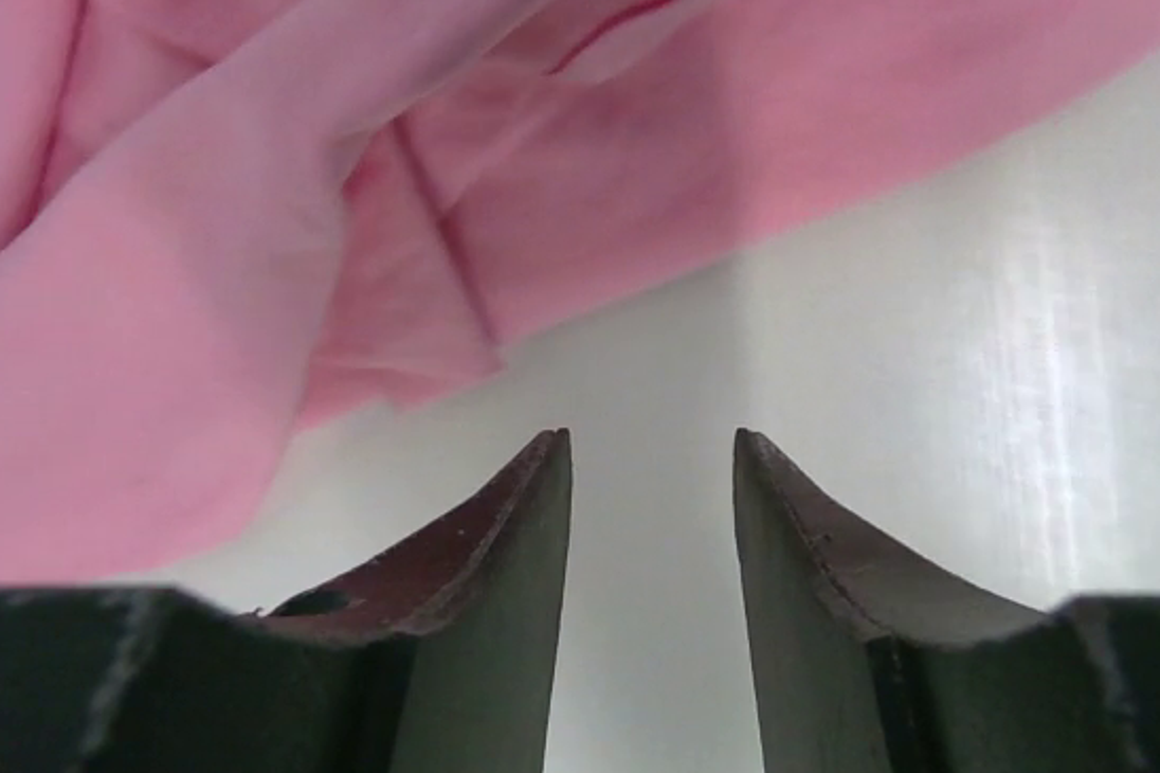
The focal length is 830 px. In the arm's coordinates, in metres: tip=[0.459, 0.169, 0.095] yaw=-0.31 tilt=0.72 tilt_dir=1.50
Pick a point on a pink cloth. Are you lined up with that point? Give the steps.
Pink cloth: pixel (221, 130)
Where the gripper would land if it went straight down: (713, 364)
Offset right in the image ~ -0.105 m
Offset up in the image ~ 0.061 m
Image right, in the arm's axes = (cos(yaw), sin(yaw)) = (cos(-0.31), sin(-0.31)) = (0.952, -0.305)
Image up, in the arm's axes = (-sin(yaw), cos(yaw)) = (0.305, 0.952)
Move = offset right * image right + offset up * image up = -0.105 * (0.952, -0.305) + 0.061 * (0.305, 0.952) = (-0.081, 0.090) m
New position = tip + move = (0.459, 0.169) + (-0.081, 0.090) = (0.378, 0.259) m
Length of the move = sqrt((-0.081)**2 + 0.090**2) = 0.121 m
Lined up (within 0.02 m)? 0.121 >= 0.02, so no
